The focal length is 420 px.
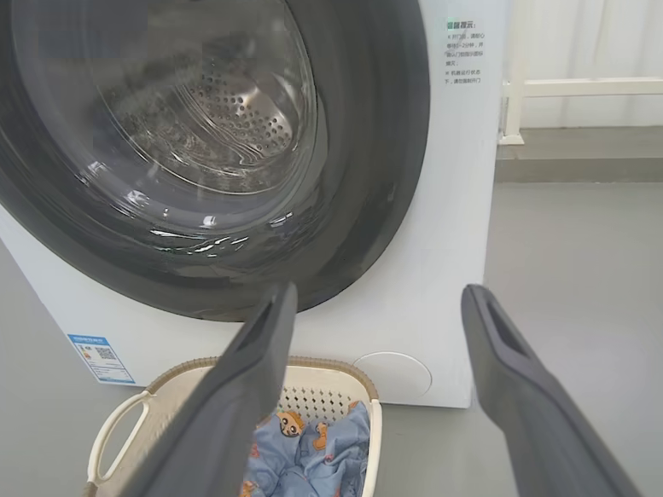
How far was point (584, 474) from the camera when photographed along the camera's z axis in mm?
57

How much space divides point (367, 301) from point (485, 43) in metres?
0.283

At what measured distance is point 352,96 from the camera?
0.326 m

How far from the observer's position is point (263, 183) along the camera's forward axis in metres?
0.462

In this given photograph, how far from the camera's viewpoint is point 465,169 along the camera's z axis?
372 millimetres

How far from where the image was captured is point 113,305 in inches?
22.50

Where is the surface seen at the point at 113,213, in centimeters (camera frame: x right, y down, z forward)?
(-23.6, -3.8, 47.4)

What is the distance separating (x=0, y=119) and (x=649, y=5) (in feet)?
4.417

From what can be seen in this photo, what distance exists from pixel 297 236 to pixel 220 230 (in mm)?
108

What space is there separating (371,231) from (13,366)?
0.774 metres

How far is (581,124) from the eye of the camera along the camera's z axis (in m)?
1.269

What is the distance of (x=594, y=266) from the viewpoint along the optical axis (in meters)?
0.801

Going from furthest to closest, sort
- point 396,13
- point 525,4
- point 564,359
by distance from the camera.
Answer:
point 525,4, point 564,359, point 396,13

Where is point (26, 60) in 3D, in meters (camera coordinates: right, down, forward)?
(-0.290, -0.179, 0.418)

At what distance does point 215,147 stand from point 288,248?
0.482 feet

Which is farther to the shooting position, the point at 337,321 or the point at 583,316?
the point at 583,316

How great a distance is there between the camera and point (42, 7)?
395 millimetres

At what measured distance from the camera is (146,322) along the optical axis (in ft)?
1.893

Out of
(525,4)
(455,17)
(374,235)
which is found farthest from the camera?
(525,4)

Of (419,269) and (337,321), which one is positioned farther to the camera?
(337,321)

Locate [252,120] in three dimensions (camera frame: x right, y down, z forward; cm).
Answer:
(-7.9, -13.0, 43.6)

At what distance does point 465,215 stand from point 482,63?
0.443ft

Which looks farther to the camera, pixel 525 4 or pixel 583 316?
pixel 525 4
